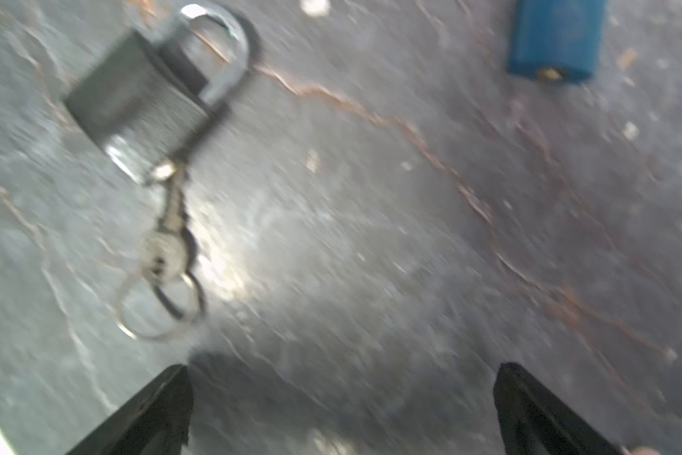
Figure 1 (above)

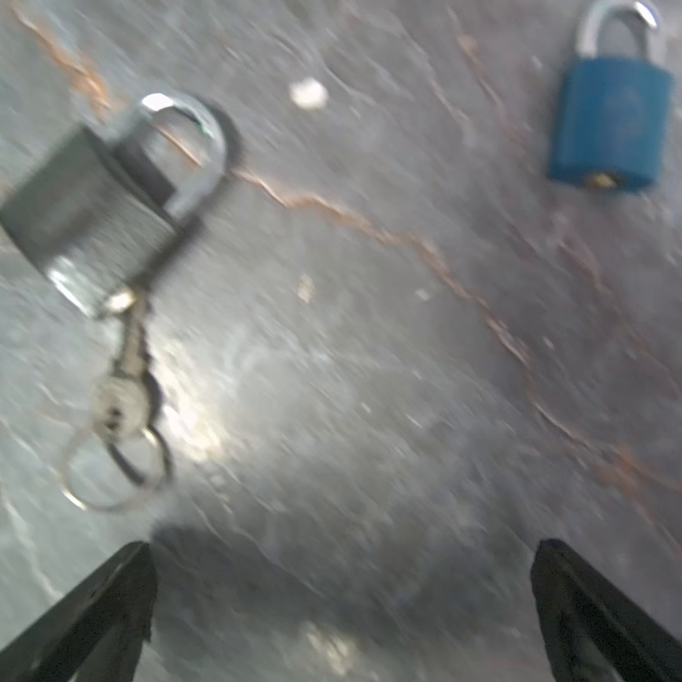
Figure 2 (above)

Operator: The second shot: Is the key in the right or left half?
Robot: left
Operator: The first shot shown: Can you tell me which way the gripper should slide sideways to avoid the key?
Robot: right
